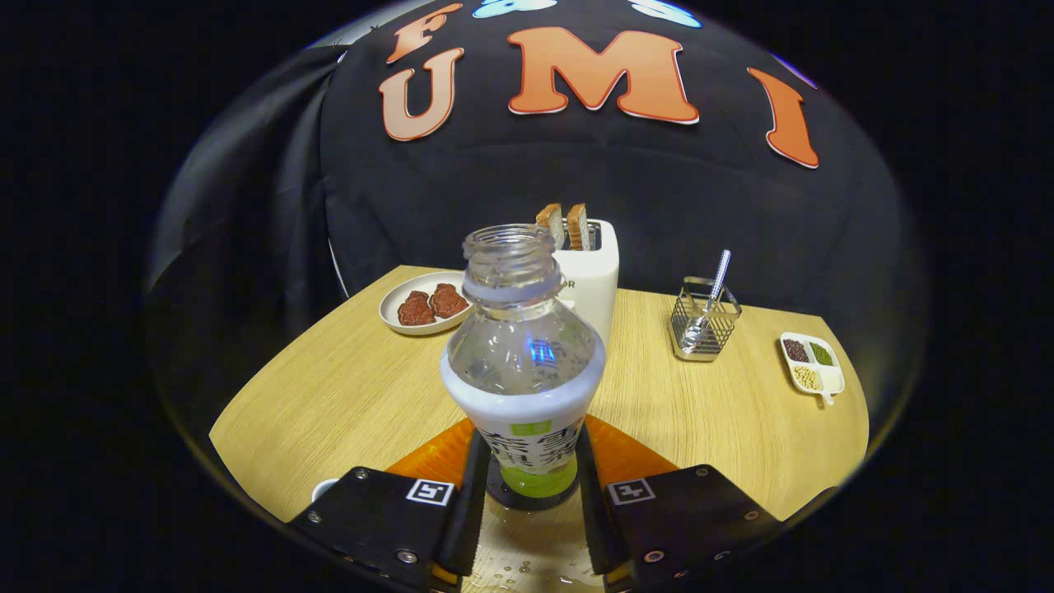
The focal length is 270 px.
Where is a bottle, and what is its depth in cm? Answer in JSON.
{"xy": [521, 359], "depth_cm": 7.9}
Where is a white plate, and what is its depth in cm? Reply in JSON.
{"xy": [422, 282], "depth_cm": 49.6}
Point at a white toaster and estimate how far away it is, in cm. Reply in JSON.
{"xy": [587, 266], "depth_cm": 24.9}
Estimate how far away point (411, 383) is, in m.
0.306
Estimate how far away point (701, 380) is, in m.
0.284
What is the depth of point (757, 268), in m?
0.381
